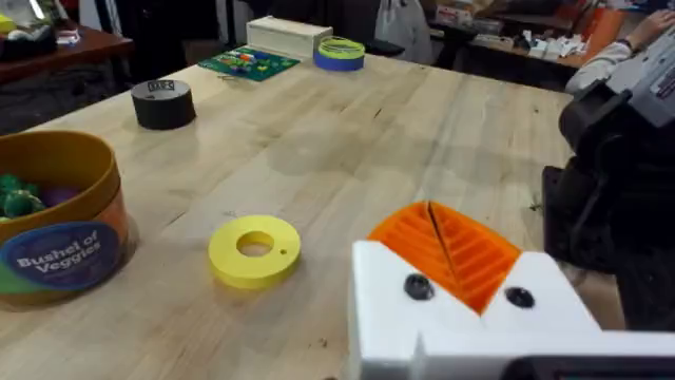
Query: Looking at the picture, what's the actual width of the yellow disc?
Result: ~8.4 cm
Query: Compared to 4 cm, is the black tape roll wider? Write 1 for yes and 0 for no.
Result: 1
Query: From this vantage point, how far off is the black tape roll?
Result: ~57.4 cm
